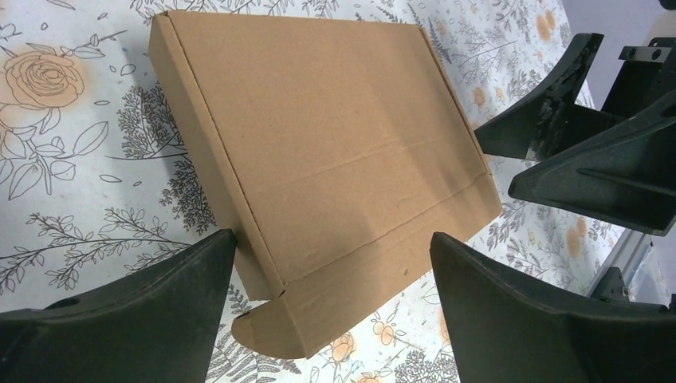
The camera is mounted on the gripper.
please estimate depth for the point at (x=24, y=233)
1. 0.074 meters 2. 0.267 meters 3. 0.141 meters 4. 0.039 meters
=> 3
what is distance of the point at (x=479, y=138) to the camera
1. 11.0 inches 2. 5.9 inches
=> 1
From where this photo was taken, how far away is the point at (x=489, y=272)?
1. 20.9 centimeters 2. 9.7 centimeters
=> 2
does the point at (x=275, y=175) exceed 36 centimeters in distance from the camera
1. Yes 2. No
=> 2
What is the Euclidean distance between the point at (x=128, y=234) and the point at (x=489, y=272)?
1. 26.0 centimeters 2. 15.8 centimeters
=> 2
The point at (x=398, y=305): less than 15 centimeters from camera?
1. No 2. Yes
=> 1
